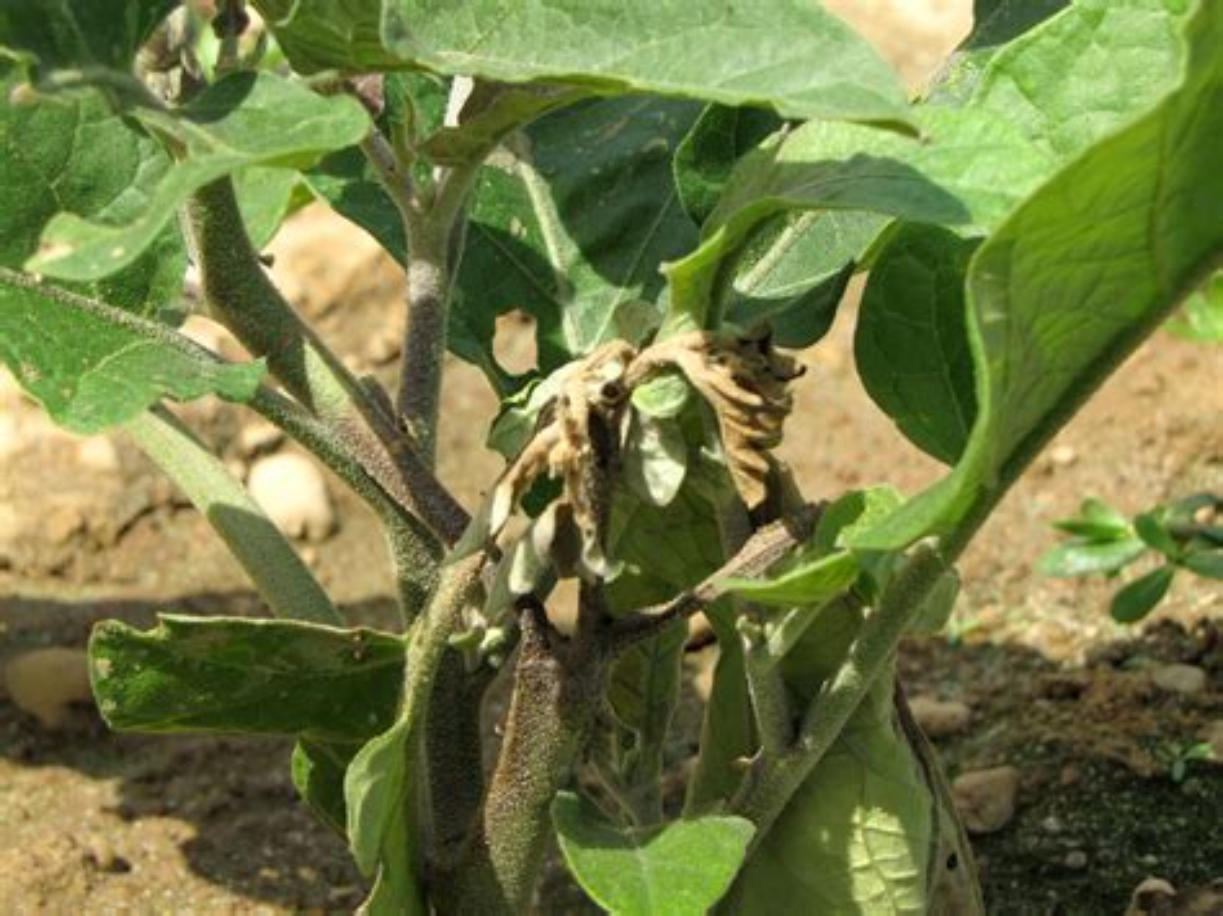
Measured from the camera, the closer of the small rock at column 292, row 496 and the thick main stem at column 233, row 517 is the thick main stem.
In terms of distance to the camera, between the plant stem at column 308, row 359 and the green leaf at column 210, row 156 the larger belongs to the plant stem.
The real-world width of the plant stem at column 308, row 359 is close to 0.015 metres.
The depth of the fuzzy hairy stem at column 839, row 695 is 0.917 metres.
Edge to edge, the fuzzy hairy stem at column 839, row 695 spans 0.010 metres.
The real-world width of the thick main stem at column 233, row 517 is close to 0.013 metres.
